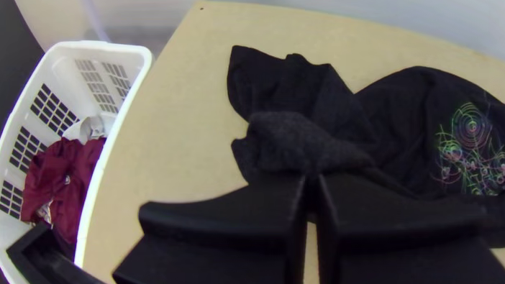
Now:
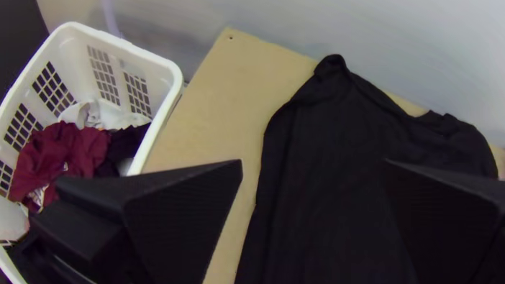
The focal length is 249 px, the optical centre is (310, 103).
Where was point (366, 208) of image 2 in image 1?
[386, 169]
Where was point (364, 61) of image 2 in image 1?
[357, 0]
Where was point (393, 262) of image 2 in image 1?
hidden
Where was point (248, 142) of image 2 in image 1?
[217, 105]
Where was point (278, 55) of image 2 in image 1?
[254, 11]
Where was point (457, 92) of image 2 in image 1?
[481, 16]
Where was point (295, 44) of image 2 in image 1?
[278, 1]
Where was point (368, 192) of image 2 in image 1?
[386, 145]
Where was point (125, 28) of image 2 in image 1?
[115, 37]
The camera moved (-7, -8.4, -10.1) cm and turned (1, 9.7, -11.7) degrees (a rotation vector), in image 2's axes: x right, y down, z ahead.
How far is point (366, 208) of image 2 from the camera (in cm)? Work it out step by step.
Match in image 1: (386, 169)
Lens distortion: too large to triangulate
Depth ≈ 38.5 cm
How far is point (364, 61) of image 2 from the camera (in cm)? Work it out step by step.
Match in image 1: (357, 0)
Lens distortion: too large to triangulate
Depth ≈ 59.3 cm
